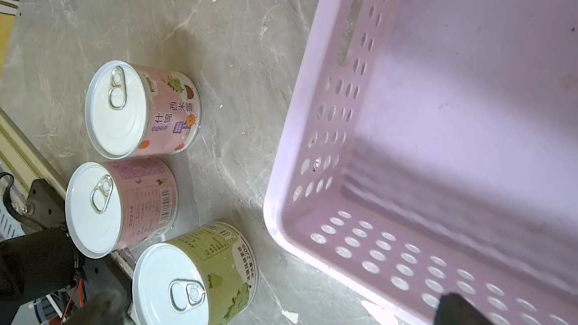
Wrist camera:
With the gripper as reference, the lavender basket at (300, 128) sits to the right.
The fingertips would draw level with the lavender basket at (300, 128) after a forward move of 4in.
